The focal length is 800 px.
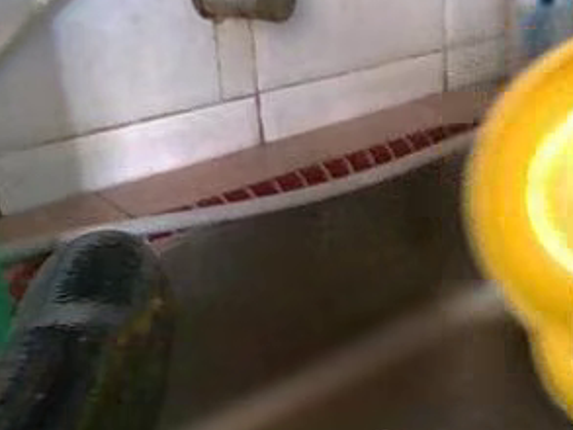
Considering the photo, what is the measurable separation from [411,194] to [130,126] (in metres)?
0.19

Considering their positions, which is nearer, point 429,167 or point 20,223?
point 20,223

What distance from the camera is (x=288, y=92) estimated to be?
1.878 ft

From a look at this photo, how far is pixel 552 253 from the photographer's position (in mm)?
309

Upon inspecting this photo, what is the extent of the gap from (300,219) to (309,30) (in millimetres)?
159

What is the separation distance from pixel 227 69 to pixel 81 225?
0.15 m

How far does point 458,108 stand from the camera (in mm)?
618

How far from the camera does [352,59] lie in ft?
1.97

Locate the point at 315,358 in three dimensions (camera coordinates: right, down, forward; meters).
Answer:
(0.020, 0.095, 0.517)

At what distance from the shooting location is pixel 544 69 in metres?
0.29

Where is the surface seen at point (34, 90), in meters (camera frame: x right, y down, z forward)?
(-0.145, -0.071, 0.464)

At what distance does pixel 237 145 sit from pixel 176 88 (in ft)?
0.21

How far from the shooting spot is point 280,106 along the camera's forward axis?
572 millimetres

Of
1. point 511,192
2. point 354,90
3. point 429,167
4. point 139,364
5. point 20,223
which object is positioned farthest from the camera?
point 354,90

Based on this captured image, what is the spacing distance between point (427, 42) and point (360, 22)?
0.245 ft

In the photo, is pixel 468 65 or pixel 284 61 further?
pixel 468 65

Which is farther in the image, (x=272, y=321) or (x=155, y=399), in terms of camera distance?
(x=272, y=321)

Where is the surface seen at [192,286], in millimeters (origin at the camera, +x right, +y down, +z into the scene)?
(-53, 41, 453)

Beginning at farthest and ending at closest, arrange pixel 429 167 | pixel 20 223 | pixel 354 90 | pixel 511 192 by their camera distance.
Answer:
pixel 354 90, pixel 429 167, pixel 20 223, pixel 511 192

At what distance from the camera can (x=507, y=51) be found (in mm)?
687

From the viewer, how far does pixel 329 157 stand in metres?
0.54

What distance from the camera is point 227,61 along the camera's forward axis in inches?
21.13

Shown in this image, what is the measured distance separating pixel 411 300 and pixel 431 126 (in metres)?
0.13
